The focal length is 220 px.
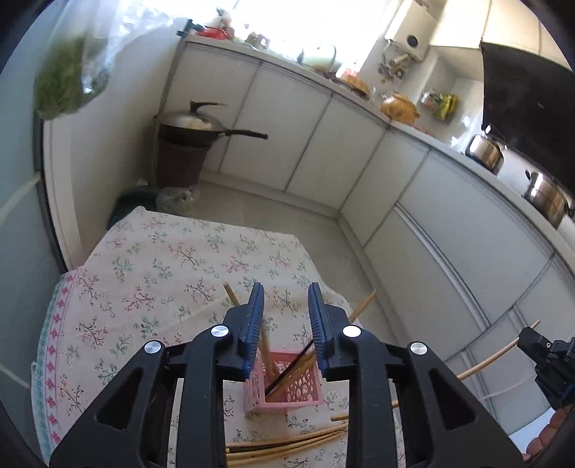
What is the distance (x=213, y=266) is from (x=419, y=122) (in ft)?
5.61

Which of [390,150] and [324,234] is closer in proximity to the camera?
[390,150]

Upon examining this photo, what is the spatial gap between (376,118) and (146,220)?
122.1cm

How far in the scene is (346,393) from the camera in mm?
315

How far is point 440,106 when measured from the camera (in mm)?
1124

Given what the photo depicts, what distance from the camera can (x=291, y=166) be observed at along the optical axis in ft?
3.97

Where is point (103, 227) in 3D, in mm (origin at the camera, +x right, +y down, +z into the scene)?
(-692, -31, 620)

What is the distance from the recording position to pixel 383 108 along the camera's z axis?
1.06 m

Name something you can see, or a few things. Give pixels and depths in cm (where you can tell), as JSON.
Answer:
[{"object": "pink basket", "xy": [288, 383], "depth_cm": 24.1}, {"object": "blurred chopstick", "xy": [265, 347]}, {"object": "table", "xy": [144, 274], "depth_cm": 33.9}]

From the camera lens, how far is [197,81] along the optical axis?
0.81m

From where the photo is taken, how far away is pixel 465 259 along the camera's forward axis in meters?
0.59

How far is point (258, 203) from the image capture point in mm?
1271

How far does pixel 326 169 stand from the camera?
1.25 metres

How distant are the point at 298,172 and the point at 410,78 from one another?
1307mm

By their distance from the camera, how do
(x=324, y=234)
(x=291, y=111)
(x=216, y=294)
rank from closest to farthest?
(x=216, y=294) < (x=291, y=111) < (x=324, y=234)

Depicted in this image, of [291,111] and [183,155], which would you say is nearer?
[183,155]

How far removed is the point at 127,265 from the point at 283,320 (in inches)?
12.41

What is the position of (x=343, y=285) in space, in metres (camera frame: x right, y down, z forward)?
(0.264, 0.234, 0.998)
